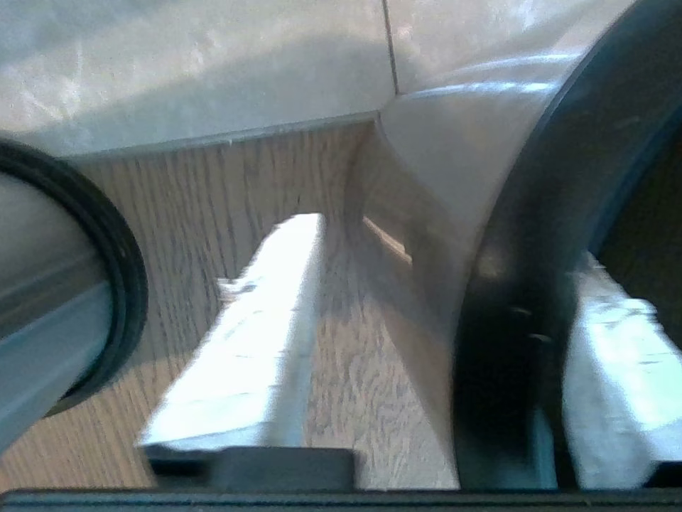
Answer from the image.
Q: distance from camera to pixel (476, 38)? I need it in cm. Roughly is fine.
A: About 40 cm
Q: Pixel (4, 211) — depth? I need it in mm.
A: About 320 mm
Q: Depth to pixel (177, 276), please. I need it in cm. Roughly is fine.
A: About 42 cm
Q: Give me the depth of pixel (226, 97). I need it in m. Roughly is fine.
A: About 0.40 m
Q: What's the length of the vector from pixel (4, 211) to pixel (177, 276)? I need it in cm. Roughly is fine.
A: About 13 cm
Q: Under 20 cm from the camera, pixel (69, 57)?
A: No
